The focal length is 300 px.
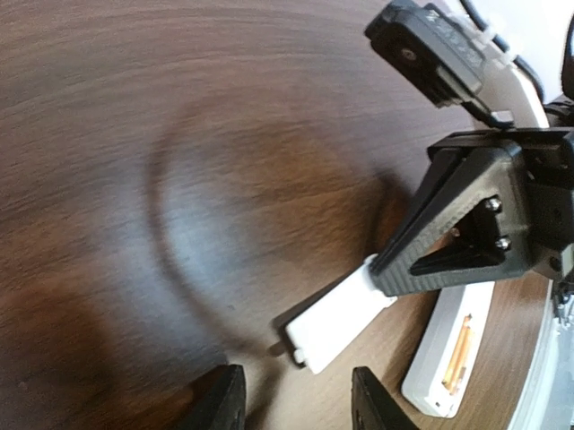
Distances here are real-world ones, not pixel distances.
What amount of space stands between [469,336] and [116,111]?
0.686ft

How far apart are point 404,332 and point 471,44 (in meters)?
0.14

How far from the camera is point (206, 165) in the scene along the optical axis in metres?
0.11

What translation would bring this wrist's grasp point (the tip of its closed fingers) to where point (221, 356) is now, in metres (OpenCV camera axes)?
(-0.027, -0.007, 0.003)

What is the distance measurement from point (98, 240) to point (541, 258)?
0.18m

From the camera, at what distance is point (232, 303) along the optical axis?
10.3 centimetres

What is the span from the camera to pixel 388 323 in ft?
0.47

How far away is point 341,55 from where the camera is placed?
0.593 ft

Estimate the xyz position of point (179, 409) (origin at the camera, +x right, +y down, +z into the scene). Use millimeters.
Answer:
(-38, 62, 83)

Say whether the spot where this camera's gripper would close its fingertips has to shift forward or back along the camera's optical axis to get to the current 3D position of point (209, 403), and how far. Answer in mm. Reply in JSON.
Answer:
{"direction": "back", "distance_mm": 26}

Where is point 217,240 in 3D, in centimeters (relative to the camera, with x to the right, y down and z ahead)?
(-2.8, 0.6, 10.6)

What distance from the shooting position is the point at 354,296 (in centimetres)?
13.0

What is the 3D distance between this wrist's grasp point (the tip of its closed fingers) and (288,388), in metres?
0.02

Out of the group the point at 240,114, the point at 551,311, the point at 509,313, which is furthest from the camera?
the point at 551,311

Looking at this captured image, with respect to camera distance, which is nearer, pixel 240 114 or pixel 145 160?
pixel 145 160

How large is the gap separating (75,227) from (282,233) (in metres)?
0.08

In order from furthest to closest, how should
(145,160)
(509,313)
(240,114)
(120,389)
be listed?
(509,313)
(240,114)
(145,160)
(120,389)

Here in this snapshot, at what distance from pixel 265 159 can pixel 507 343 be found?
0.28 metres

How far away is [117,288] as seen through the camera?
0.08 metres

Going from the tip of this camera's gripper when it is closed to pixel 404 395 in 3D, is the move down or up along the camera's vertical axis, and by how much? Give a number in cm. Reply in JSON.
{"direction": "down", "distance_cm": 3.6}

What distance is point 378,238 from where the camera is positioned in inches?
5.99

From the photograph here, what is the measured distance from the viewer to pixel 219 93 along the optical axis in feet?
0.40

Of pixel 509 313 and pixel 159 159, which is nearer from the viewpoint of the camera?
pixel 159 159

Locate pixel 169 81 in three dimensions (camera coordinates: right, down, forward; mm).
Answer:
(-53, -59, 110)

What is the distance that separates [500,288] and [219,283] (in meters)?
0.26

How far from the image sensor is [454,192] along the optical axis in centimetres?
11.6

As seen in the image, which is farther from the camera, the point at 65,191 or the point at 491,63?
the point at 491,63
